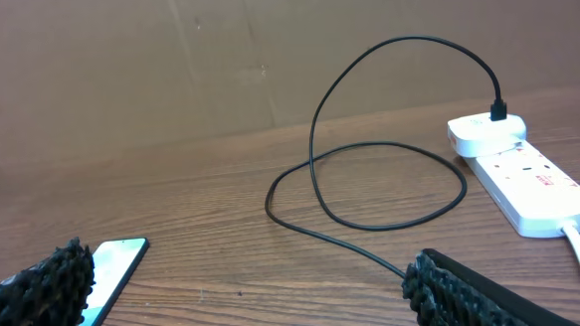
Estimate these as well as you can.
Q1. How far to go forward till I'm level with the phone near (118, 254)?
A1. I'd say 0.238 meters.

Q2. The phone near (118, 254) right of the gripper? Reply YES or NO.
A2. NO

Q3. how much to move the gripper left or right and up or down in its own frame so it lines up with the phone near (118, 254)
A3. Shift 0.178 meters to the left and 0.222 meters down.

